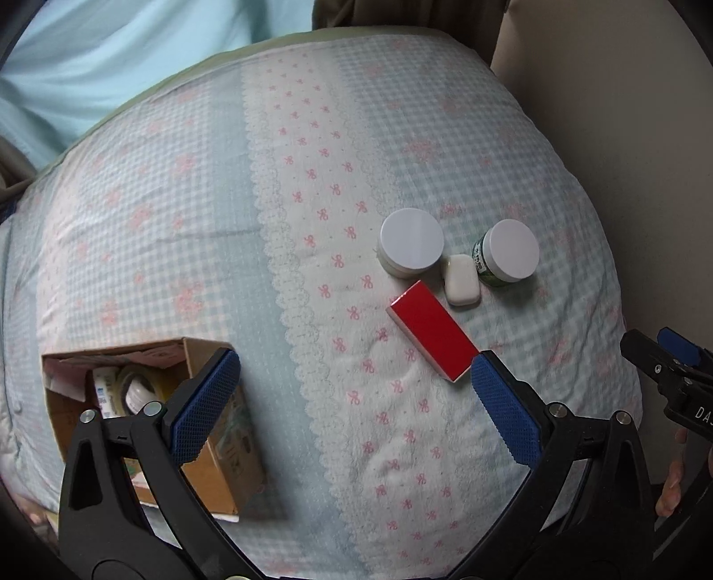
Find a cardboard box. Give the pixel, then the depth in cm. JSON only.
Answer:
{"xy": [236, 453], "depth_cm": 20.2}

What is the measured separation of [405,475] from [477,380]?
0.230 meters

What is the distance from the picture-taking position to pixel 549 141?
516 millimetres

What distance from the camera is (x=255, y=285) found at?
0.308 metres

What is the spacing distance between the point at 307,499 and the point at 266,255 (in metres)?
0.299

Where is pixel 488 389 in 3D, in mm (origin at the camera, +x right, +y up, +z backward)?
(54, -47, -95)

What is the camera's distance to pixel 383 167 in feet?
1.135

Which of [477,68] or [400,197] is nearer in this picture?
[400,197]

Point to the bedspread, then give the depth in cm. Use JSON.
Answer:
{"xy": [312, 179], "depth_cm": 33.9}

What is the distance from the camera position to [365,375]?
0.938ft

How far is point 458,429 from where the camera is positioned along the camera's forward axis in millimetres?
262

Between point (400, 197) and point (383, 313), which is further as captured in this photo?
point (400, 197)

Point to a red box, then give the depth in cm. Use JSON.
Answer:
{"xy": [431, 337], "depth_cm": 26.0}

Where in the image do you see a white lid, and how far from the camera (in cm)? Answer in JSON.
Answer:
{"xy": [508, 252], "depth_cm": 26.5}

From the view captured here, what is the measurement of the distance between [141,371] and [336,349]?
0.802 ft

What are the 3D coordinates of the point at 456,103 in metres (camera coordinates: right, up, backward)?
(0.171, 0.289, -0.382)

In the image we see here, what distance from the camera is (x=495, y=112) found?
1.266ft

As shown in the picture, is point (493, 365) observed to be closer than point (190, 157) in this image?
Yes

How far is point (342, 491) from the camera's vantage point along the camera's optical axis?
240 mm

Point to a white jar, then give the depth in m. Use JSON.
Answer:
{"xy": [411, 243], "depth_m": 0.279}

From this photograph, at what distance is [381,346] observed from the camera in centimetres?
29.6

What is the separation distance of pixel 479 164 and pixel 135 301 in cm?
53.1

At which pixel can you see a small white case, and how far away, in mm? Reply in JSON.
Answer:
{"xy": [462, 280], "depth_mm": 295}
